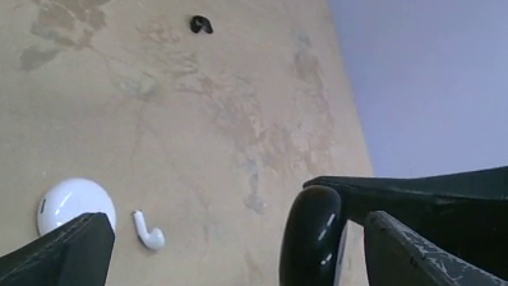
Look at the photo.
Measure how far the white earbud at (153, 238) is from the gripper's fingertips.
0.218 m.

